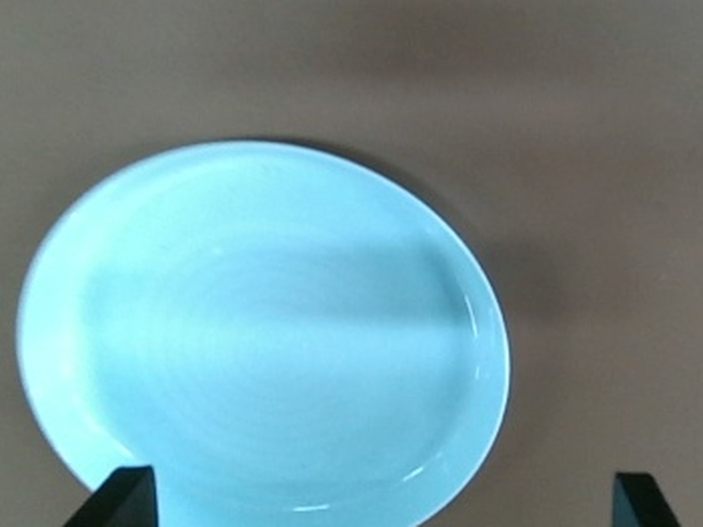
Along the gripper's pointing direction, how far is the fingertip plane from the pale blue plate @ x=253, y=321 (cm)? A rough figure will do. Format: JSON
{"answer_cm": 14}
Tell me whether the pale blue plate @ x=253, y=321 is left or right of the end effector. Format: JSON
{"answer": "left"}
